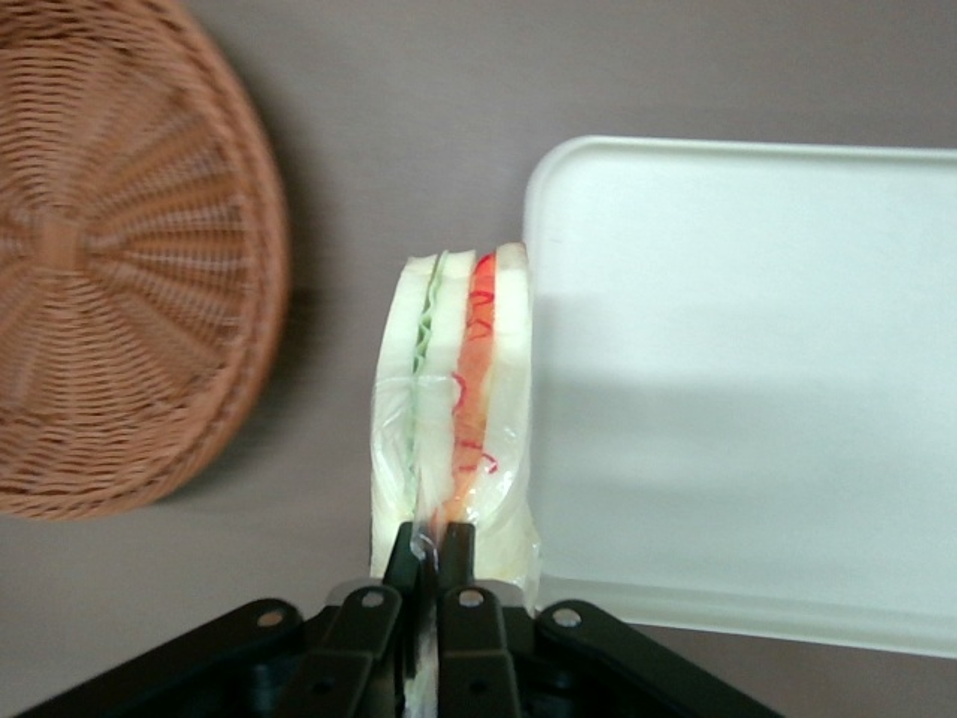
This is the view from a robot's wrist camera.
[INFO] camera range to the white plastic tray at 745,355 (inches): 12.2
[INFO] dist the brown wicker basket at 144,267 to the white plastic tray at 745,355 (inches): 13.1
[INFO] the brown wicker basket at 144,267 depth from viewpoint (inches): 12.6
